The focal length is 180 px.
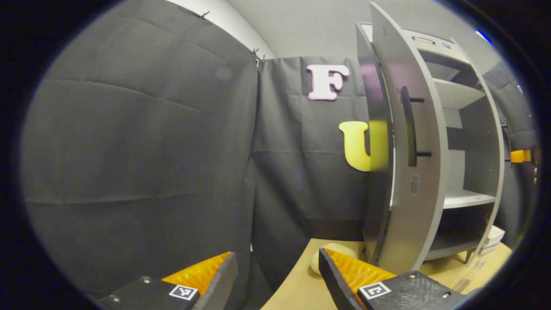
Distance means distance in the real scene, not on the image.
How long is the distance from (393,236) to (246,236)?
0.867 m

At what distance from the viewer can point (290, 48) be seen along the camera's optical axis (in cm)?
266.4

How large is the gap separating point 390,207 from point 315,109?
806mm

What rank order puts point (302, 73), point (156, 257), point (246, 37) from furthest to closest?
point (246, 37)
point (302, 73)
point (156, 257)

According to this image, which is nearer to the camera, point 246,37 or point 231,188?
point 231,188

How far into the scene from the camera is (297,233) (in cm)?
98.7

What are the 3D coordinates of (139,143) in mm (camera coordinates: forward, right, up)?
(449, -450, 53)

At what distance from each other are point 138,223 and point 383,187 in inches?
31.51

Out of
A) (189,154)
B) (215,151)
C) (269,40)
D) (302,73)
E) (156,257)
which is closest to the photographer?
(156,257)

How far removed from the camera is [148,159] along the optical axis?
482 mm

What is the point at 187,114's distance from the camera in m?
0.651

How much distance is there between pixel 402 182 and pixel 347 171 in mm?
587

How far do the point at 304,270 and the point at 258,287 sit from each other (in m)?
0.815

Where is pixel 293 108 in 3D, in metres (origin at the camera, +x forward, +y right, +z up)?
(1.070, 0.111, 0.334)

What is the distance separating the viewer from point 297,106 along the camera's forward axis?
42.04 inches

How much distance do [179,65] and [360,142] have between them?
1013mm

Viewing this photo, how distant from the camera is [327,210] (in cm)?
93.8

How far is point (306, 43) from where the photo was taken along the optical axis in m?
2.455

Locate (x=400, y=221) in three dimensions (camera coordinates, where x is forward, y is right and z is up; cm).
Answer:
(30.9, 29.8, -17.4)

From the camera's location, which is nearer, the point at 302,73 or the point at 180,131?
the point at 180,131

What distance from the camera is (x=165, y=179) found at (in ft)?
1.774

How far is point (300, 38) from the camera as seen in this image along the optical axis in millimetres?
2330

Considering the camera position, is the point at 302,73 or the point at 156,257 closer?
the point at 156,257
